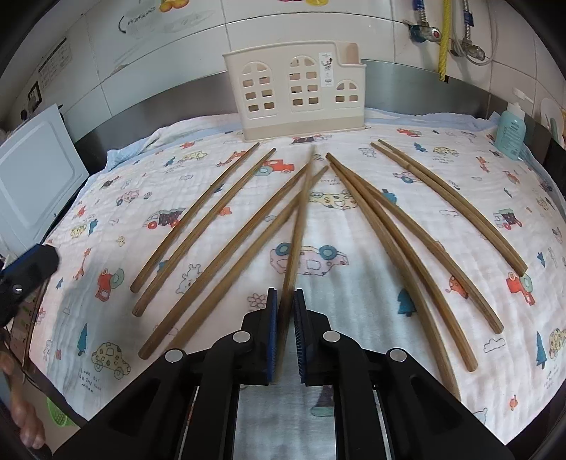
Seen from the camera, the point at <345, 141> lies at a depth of 26.2 centimetres.
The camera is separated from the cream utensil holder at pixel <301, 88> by 23.9 centimetres.
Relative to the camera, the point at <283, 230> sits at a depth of 16.9 centimetres.
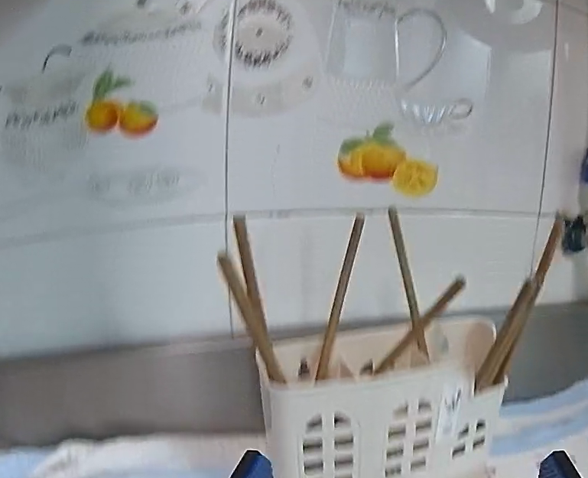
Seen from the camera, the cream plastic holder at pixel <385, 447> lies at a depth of 31.0 centimetres.
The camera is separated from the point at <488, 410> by 33.6 centimetres.
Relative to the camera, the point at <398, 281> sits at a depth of 46.0 centimetres.
